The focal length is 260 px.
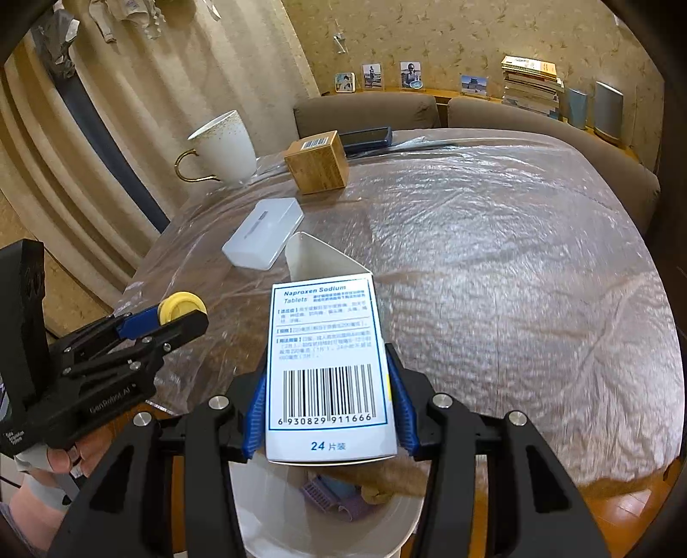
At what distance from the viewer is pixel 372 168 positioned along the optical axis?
301 millimetres

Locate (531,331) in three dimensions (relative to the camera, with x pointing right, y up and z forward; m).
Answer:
(0.133, -0.028, 0.137)

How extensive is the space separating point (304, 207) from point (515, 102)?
3.537 ft

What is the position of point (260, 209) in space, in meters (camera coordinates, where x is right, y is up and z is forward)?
(-0.076, 0.088, 0.274)

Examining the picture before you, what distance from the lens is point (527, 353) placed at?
0.130 meters

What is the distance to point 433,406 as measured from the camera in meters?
0.072

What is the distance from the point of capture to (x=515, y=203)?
202mm

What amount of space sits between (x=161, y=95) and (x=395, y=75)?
3.922 feet

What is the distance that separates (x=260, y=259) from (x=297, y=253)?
0.370 ft

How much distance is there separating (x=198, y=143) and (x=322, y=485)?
0.622 metres

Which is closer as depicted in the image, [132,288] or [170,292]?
[170,292]

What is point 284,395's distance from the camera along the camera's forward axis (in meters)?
0.090

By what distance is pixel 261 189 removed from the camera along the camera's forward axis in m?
0.359

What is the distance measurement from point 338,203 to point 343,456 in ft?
0.819

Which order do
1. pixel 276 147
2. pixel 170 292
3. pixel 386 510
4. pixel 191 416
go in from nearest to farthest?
pixel 191 416 < pixel 170 292 < pixel 386 510 < pixel 276 147

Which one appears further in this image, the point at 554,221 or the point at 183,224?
the point at 183,224

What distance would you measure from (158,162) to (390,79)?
126.5 centimetres

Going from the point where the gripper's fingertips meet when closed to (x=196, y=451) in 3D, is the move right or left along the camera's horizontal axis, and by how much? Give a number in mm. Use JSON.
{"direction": "left", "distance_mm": 36}

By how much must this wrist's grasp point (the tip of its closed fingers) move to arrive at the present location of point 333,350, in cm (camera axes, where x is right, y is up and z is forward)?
(0.0, 1.4, -3.2)

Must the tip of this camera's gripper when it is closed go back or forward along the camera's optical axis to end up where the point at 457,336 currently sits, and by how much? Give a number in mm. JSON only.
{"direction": "forward", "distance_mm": 26}

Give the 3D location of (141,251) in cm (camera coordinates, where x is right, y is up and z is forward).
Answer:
(-98.6, 20.1, 112.0)

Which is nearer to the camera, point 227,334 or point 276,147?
point 227,334

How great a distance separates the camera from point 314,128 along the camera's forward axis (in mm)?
1389

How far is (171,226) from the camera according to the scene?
1.325ft

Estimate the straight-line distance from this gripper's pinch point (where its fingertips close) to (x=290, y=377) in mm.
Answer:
39

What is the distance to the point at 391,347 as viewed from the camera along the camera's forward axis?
0.104 metres

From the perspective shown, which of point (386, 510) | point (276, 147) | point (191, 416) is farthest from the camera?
point (276, 147)
